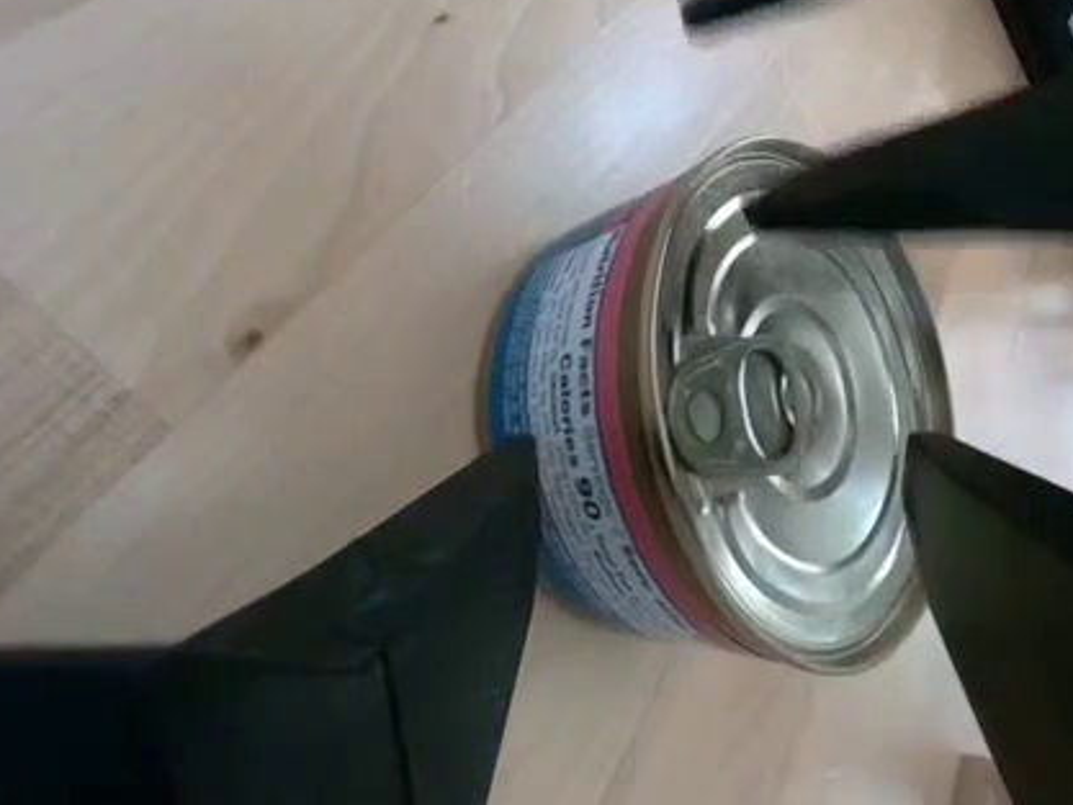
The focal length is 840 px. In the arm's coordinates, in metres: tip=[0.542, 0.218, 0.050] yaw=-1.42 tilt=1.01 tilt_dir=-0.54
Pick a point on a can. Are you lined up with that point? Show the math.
Can: at (719, 363)
Going straight down, the gripper lands at: (672, 492)
Offset right in the picture ≈ 0.006 m
Offset up in the picture ≈ 0.019 m
Picture right, in the arm's axes = (cos(yaw), sin(yaw)) = (cos(-1.42), sin(-1.42)) = (0.150, -0.989)
Picture up, in the arm's axes = (-sin(yaw), cos(yaw)) = (0.989, 0.150)
Move = offset right × picture right + offset up × picture up = 0.006 × (0.150, -0.989) + 0.019 × (0.989, 0.150) = (0.020, -0.003) m
New position = tip + move = (0.542, 0.218) + (0.020, -0.003) = (0.562, 0.215) m
Length of the move = √(0.020² + (-0.003)²) = 0.02022 m
Lined up (within 0.02 m)? 0.02022 ≥ 0.02, so no
